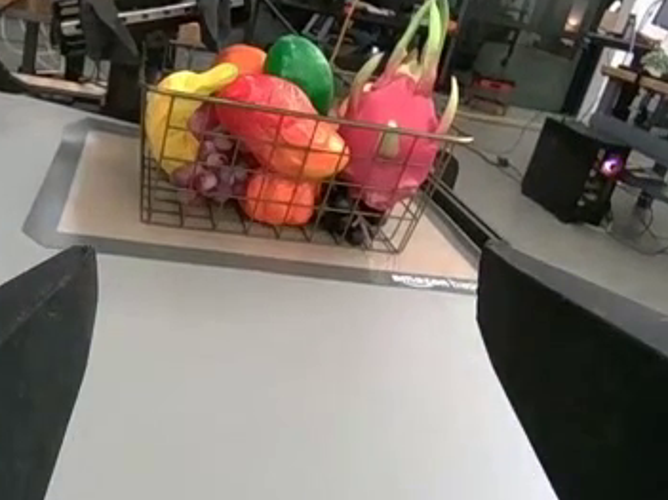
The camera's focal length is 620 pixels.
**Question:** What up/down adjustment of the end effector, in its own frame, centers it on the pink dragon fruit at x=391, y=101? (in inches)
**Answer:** Down: 2.8 inches

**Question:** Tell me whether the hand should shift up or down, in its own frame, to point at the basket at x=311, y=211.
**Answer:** Down

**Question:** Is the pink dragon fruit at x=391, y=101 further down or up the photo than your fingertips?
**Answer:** Up

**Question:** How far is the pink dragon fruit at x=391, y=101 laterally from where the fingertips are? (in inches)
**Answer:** Right: 4.3 inches

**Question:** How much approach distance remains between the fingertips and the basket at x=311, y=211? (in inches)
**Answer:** 15.7 inches

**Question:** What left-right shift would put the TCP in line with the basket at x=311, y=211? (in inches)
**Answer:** Right: 1.9 inches

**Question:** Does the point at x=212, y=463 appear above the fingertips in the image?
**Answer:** No

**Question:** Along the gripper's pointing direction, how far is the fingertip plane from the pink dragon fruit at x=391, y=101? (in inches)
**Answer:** 15.7 inches

